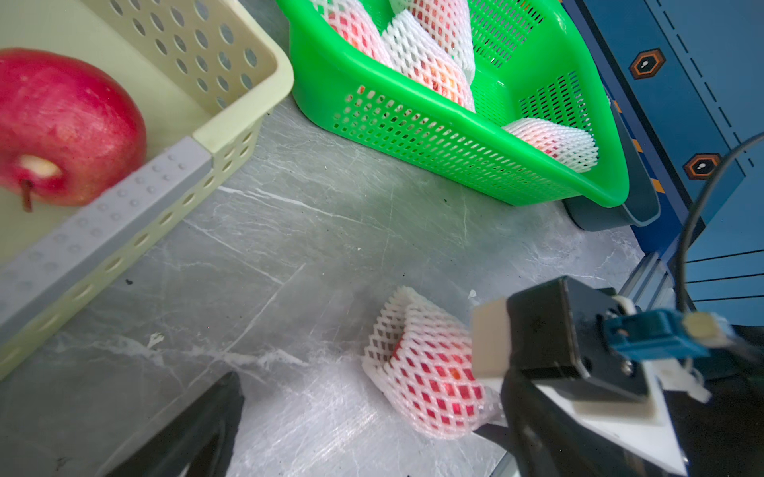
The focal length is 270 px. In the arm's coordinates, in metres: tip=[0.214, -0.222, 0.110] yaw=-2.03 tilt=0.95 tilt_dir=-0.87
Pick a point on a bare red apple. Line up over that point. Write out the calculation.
Bare red apple: at (62, 123)
Where the gripper would land: (301, 367)
Gap right in the picture ≈ -0.118 m
Gap up in the picture ≈ 0.088 m
Picture right, in the arm's axes = (cos(yaw), sin(yaw)) = (cos(-2.03), sin(-2.03)) = (-0.443, -0.896)
Picture up, in the arm's axes = (-sin(yaw), cos(yaw)) = (0.896, -0.443)
Move = gap right × picture right + gap up × picture up = -0.118 × (-0.443, -0.896) + 0.088 × (0.896, -0.443) = (0.131, 0.067) m
Target = tip + move = (0.214, -0.222) + (0.131, 0.067) = (0.345, -0.155) m
Distance to move = √(0.131² + 0.067²) = 0.147 m
Lined up before the move (within 0.02 m)? 0.147 ≥ 0.02, so no
